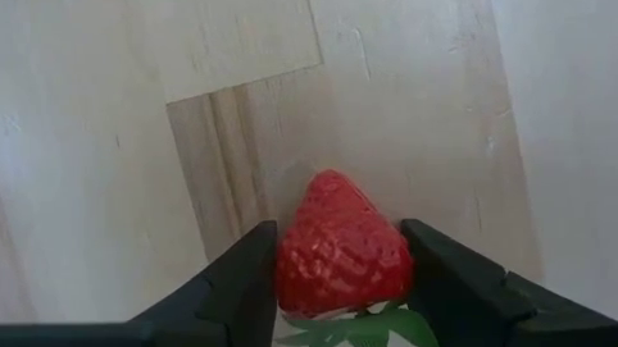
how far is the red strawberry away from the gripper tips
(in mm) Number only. 21
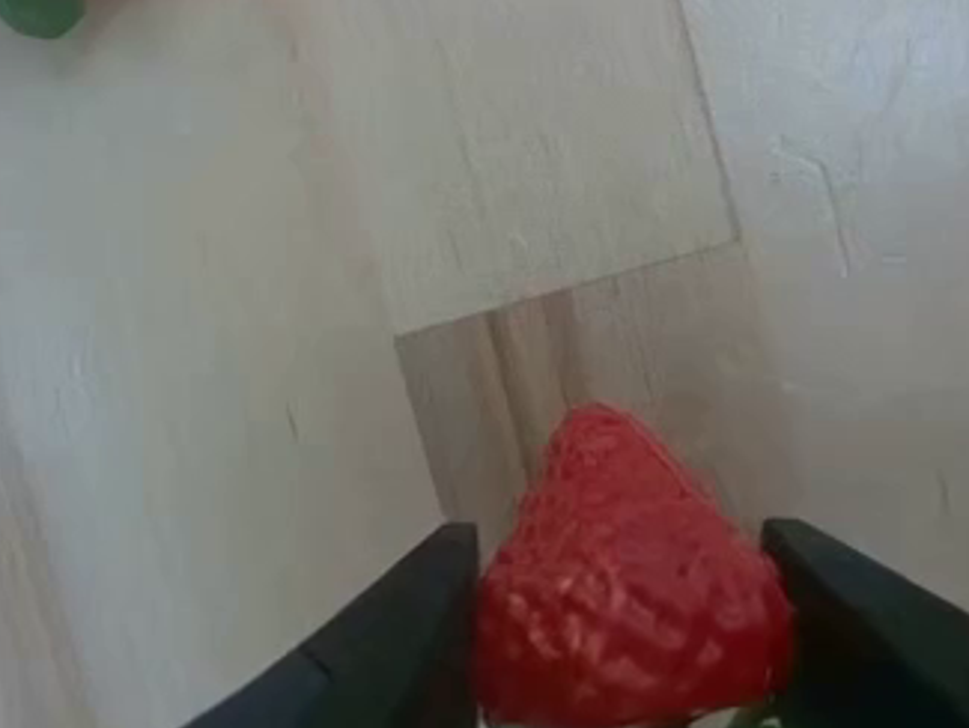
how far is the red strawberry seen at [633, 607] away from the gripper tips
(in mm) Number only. 24
